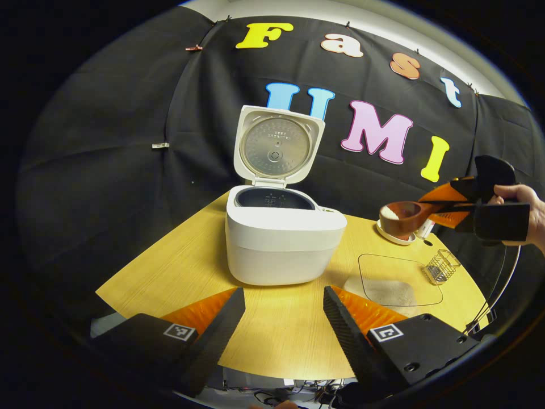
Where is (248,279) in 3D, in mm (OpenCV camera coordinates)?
(-50, 171, 334)

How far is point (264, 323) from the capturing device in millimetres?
271

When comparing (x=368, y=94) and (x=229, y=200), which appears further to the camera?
(x=368, y=94)

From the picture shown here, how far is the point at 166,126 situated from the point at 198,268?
0.847 m

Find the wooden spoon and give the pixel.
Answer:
(403, 217)

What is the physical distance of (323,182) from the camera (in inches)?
34.30

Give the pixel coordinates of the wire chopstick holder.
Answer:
(441, 267)

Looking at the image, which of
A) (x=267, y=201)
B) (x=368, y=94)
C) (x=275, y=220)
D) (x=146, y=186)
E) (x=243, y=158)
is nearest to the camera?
(x=275, y=220)

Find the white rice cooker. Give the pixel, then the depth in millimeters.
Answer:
(284,244), 290 millimeters

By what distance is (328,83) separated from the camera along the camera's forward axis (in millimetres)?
675

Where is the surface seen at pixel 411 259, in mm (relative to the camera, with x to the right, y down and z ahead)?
(524, 234, 506)

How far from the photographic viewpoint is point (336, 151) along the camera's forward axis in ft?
2.656

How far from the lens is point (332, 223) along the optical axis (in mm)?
304

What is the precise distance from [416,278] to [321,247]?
43.4 centimetres

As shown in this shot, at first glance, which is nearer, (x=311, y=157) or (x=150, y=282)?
(x=150, y=282)

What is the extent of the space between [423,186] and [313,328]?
100.6cm

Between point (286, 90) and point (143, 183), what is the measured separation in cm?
89.1

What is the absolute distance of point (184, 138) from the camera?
82.9cm

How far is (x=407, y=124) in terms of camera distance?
2.138ft

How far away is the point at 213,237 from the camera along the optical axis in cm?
52.3
